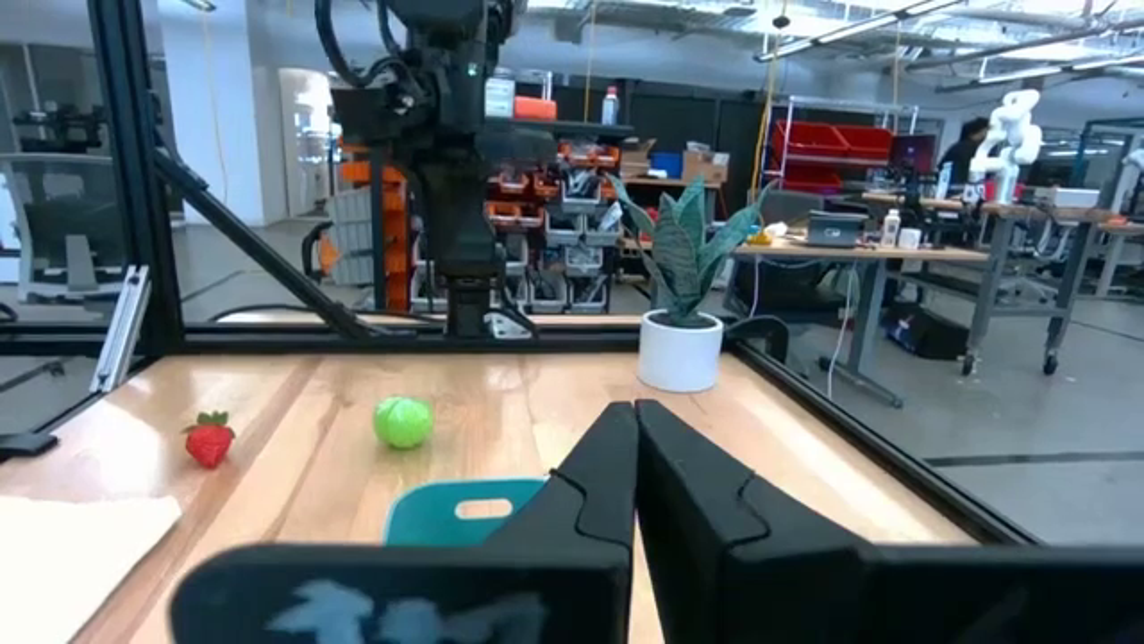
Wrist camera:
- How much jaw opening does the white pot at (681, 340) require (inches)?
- I'd say 3.7 in.
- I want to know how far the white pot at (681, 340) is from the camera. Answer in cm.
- Depth: 64.8 cm.
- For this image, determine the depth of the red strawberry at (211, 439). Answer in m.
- Close to 0.460 m.
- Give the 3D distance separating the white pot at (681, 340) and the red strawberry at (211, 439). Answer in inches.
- Around 18.1 in.
